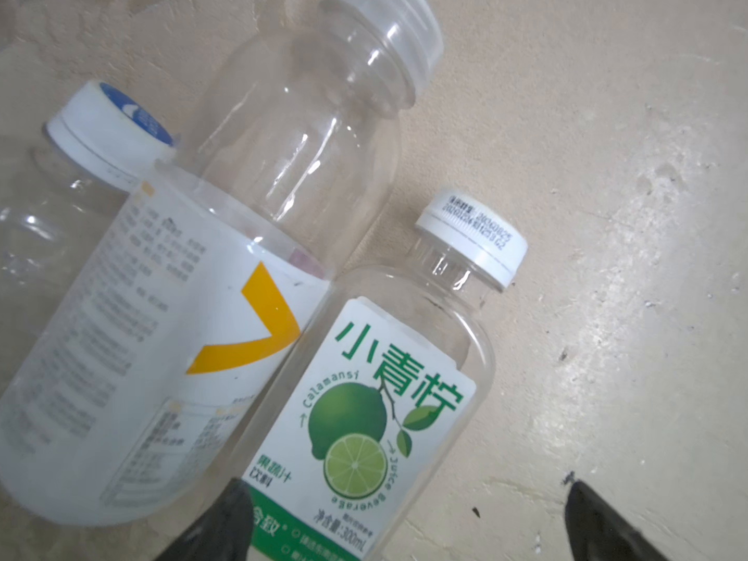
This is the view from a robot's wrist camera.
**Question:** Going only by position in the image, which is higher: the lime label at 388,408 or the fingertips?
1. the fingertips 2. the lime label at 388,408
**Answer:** 2

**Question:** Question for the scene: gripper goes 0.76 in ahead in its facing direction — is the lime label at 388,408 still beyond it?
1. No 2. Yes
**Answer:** 2

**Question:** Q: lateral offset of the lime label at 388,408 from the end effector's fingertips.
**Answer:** left 0.3 in

